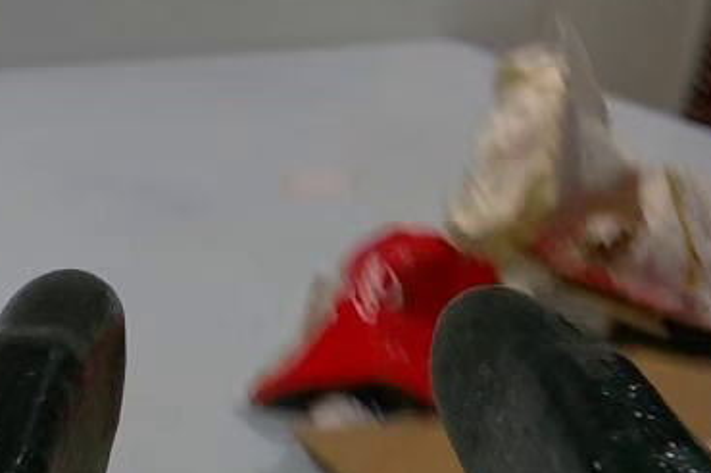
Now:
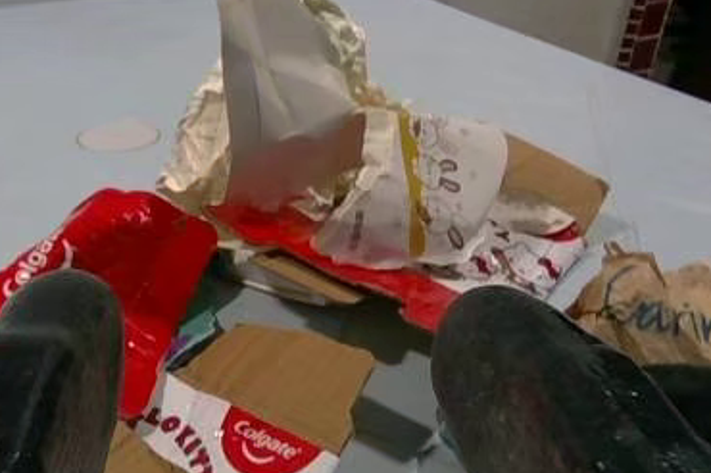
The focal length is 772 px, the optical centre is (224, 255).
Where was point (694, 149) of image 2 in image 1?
out of view
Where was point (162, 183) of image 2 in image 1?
[454, 220]
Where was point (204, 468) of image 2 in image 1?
hidden
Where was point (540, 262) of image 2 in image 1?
out of view
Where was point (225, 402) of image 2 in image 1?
hidden
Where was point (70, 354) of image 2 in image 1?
on the gripper
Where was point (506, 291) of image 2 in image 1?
on the gripper
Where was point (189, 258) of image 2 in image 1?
hidden
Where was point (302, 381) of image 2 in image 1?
hidden
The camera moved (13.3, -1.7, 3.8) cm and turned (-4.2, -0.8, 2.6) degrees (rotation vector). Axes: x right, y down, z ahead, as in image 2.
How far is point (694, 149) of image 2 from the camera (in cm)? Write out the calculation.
In image 1: out of view, so can't triangulate
Depth: about 45.0 cm
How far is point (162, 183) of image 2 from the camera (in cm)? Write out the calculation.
In image 1: (454, 220)
Lens distortion: small
Without the rotation = (454, 220) rotated by (4.2, 0.8, -2.6) degrees = (464, 152)
Parallax in x = 464 - 162 = 302 px
Pixels from centre = 464 - 224 = 240 px
Depth = (focal length * move right - pixels from centre * move ahead) / parallax = (772 * 13.3 - 240 * 3.8) / 302 = (10267.6 - 912) / 302 = 9355.6 / 302 = 31.0 cm
